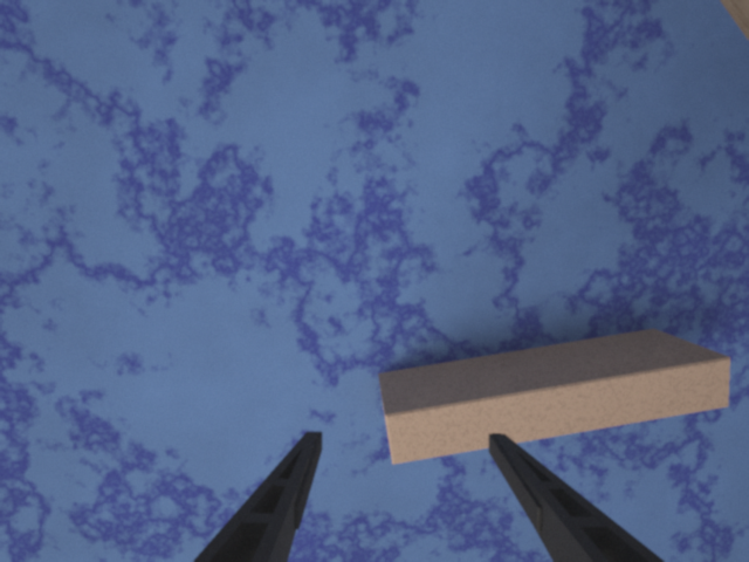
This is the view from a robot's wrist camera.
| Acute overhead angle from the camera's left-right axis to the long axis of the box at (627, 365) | 8° |
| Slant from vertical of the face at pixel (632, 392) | 90° |
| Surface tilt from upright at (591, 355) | 0° |
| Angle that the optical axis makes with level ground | 79° |
